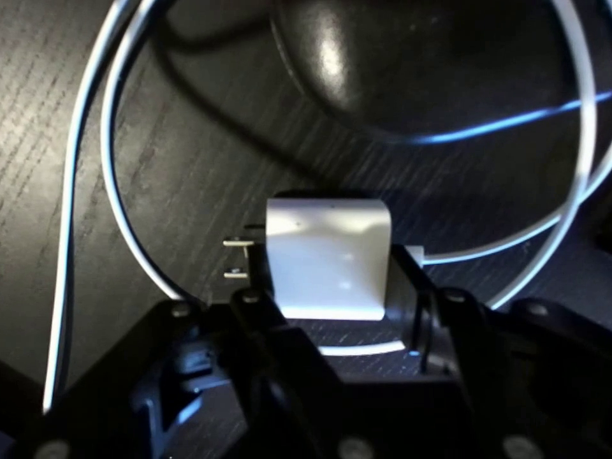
Q1. From this view, does the white plug block at (326,233) appear wider than 100 mm? Return JSON.
A1. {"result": false}

Q2. Toward which side of the frame must the black computer mouse be moved to get to the white plug block at (326,233)? Say left or right. Return JSON.
A2. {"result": "left"}

Q3. Picture-wise, does getting the white plug block at (326,233) to the black computer mouse require moving it down or up? Return JSON.
A3. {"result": "up"}

